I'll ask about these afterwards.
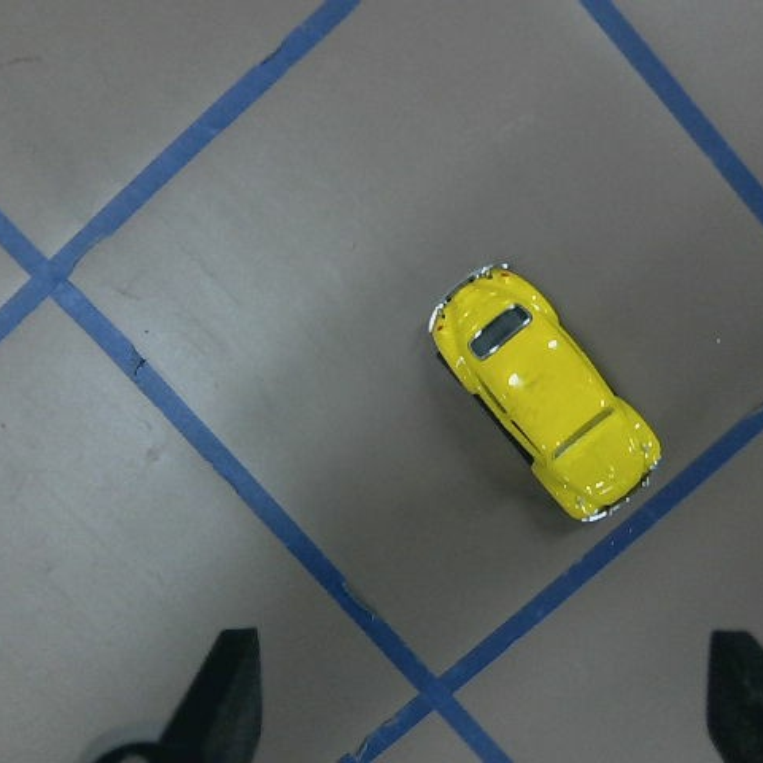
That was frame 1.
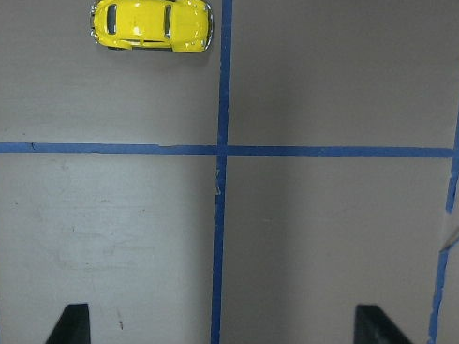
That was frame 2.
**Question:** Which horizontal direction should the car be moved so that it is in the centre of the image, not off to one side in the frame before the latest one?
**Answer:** left

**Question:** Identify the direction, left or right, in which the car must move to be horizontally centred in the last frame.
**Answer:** right

